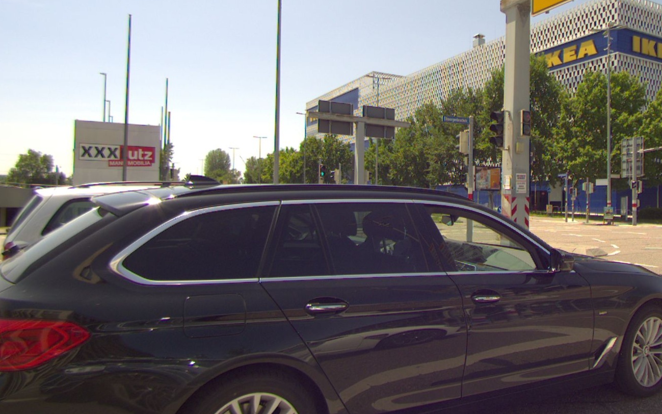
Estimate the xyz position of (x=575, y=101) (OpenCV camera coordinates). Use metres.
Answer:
(26.14, -10.80, 50.57)

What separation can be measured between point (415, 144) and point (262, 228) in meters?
76.5

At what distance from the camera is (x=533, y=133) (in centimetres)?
5446

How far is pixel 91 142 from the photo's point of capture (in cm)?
3463

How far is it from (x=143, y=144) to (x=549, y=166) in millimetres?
39976

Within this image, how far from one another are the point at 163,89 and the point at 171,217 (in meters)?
46.8

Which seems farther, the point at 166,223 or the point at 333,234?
the point at 333,234

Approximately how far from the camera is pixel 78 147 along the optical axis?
3445 centimetres

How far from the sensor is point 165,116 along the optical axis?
178ft

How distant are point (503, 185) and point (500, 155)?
0.69 meters

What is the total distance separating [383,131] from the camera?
29.2 metres

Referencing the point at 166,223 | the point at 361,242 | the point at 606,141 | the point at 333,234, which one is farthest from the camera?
the point at 606,141

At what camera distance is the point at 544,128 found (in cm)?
5625

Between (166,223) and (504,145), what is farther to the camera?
(504,145)

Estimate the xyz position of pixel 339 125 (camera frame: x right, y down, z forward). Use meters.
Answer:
(0.56, -4.39, 28.31)

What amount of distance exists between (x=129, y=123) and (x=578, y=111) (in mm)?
41651

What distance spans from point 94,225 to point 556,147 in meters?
57.6

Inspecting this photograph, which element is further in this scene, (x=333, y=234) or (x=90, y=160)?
(x=90, y=160)

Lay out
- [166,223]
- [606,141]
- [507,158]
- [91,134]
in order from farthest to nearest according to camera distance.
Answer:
[606,141], [91,134], [507,158], [166,223]

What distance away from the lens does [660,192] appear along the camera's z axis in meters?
67.0

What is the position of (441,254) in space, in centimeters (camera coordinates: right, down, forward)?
(96, 39, 427)

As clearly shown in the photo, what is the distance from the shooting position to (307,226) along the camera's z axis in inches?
103

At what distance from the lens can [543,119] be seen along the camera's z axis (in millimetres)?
61251
